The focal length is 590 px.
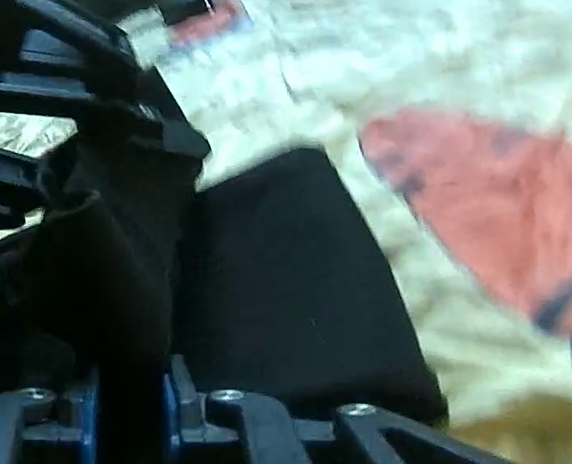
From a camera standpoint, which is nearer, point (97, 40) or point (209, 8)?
point (97, 40)

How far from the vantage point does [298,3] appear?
57.4 cm

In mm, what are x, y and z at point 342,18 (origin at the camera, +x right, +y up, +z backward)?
(54, 176, -484)

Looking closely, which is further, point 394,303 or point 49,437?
point 394,303

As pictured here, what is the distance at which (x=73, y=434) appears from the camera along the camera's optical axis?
0.281ft

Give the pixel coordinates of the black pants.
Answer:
(294, 290)

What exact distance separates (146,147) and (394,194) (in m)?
0.119

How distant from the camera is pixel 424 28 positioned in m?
0.404

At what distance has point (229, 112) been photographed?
1.344ft

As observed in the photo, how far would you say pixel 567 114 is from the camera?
26.1 cm

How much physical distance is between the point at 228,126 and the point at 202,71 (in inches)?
5.46

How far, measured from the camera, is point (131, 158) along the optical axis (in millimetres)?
181

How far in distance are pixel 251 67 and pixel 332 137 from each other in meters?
0.171

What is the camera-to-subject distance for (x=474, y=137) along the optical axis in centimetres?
27.4

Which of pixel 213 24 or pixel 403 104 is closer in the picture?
pixel 403 104

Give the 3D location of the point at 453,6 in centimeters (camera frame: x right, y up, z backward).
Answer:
(13.3, 16.5, -42.0)

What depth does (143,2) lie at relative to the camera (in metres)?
1.158

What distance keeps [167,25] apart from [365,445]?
0.717m
